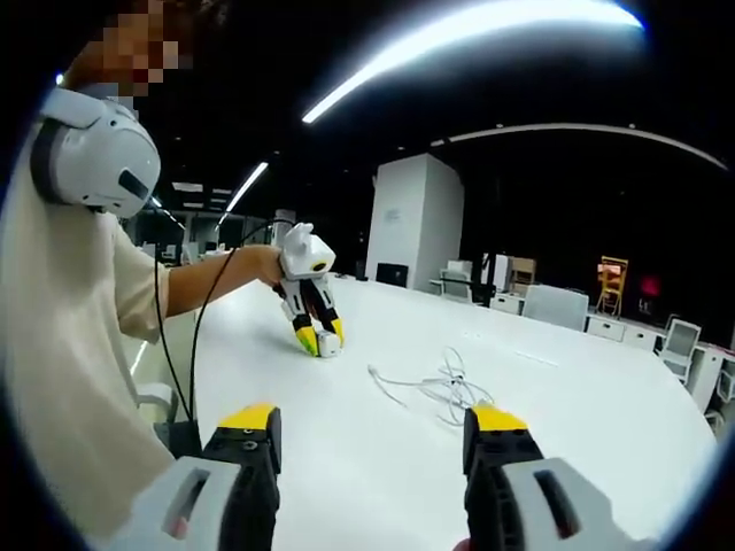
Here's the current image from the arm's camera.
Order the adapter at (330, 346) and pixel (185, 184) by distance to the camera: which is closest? The adapter at (330, 346).
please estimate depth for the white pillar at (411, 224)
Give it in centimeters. 311.9 centimeters.
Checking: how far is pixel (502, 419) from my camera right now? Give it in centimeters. 8.4 centimeters.
